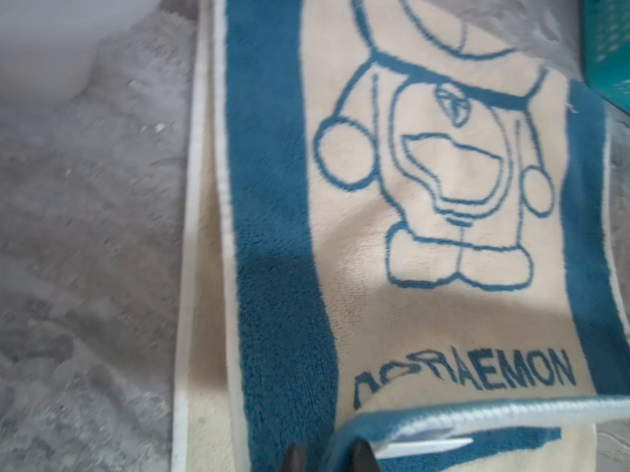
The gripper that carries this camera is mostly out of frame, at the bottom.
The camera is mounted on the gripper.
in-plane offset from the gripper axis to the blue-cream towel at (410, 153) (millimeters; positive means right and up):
[58, 50]
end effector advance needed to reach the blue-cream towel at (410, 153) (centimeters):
17.5
